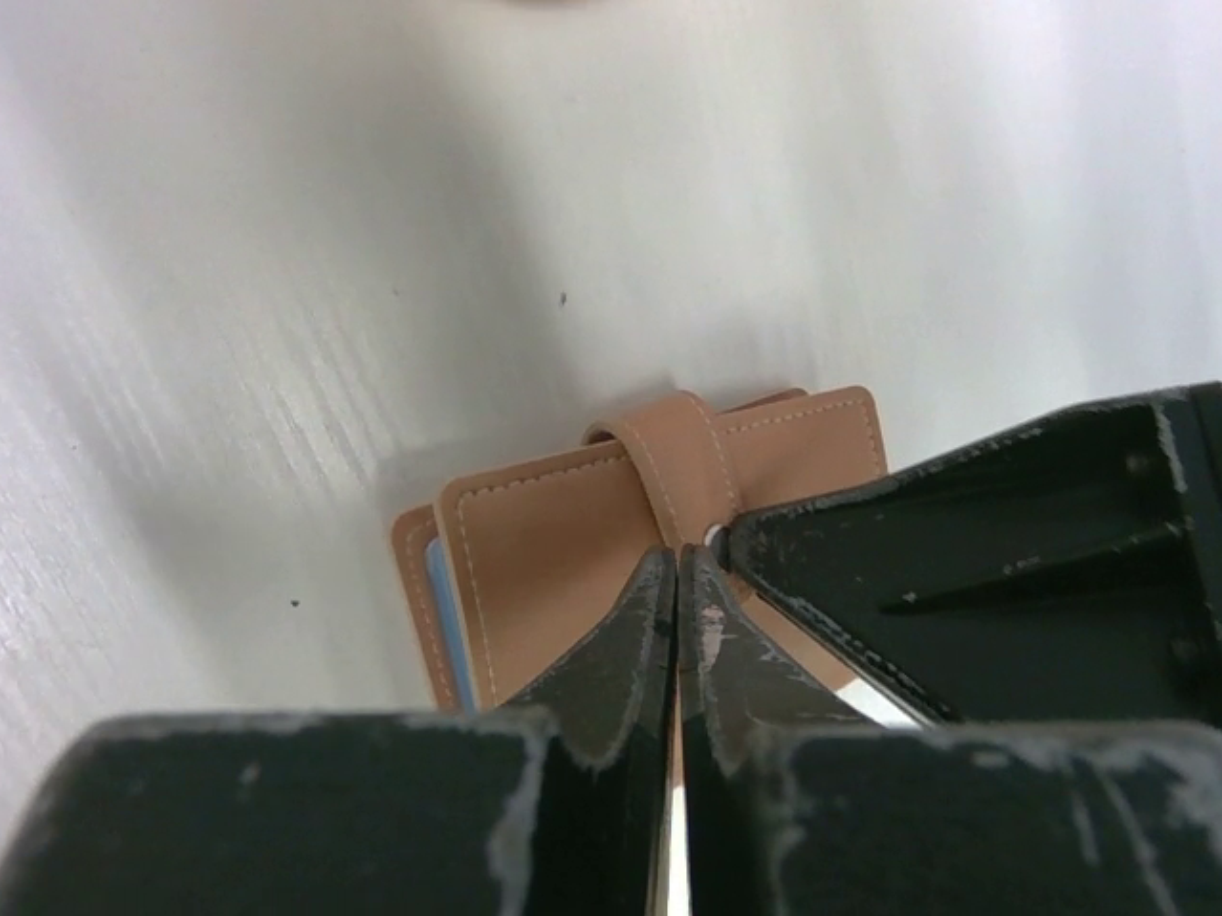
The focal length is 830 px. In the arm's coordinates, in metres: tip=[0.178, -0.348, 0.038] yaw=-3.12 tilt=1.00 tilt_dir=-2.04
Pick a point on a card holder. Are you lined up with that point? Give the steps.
Card holder: at (611, 545)
Going straight down, the gripper lands at: (592, 544)
Offset right in the picture ≈ -0.009 m (as if seen from straight overhead; perspective puts the point's pixel right of the landing spot)
Offset up in the picture ≈ 0.003 m
Picture right, in the arm's axes = (cos(yaw), sin(yaw)) = (cos(-3.12), sin(-3.12)) = (-1.000, -0.022)
Picture up, in the arm's axes = (-sin(yaw), cos(yaw)) = (0.022, -1.000)
Move = offset right × picture right + offset up × picture up = -0.009 × (-1.000, -0.022) + 0.003 × (0.022, -1.000) = (0.009, -0.003) m
Target = tip + move = (0.178, -0.348) + (0.009, -0.003) = (0.187, -0.351) m
Length of the move = √(0.009² + (-0.003)²) = 0.009 m
Lined up (within 0.02 m)? 0.009 < 0.02, so yes
